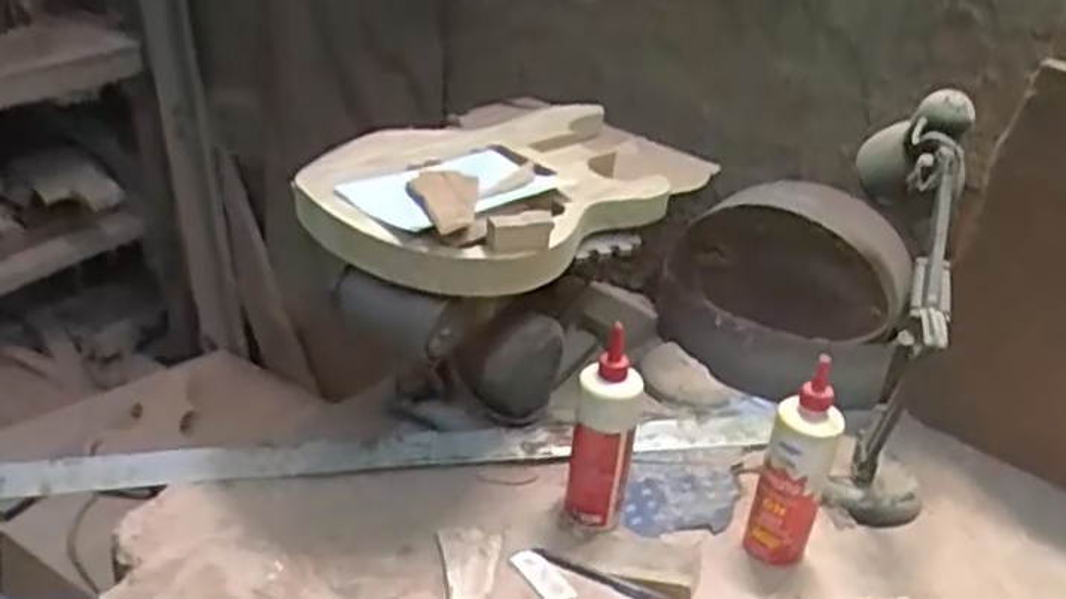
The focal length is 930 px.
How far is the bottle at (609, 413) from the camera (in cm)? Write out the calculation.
Endpoints: (619, 321), (594, 530)
Real span: about 22.3 cm
Span in the image = sqrt((619 - 594)^2 + (530 - 321)^2) = 210 px
Depth = focal length * real span / span in the image = 930 * 22.3 / 210 = 98.8 cm
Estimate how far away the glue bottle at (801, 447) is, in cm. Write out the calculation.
Endpoints: (830, 357), (763, 562)
Real span: about 22.3 cm
Span in the image = sqrt((830 - 763)^2 + (562 - 357)^2) = 216 px
Depth = focal length * real span / span in the image = 930 * 22.3 / 216 = 96.0 cm
